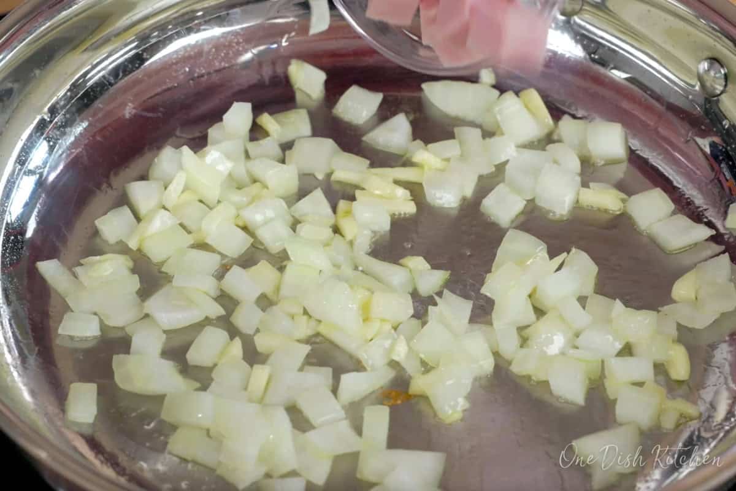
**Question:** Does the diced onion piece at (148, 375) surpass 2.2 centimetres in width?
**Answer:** no

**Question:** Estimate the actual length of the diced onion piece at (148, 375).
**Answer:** approximately 2.2 centimetres

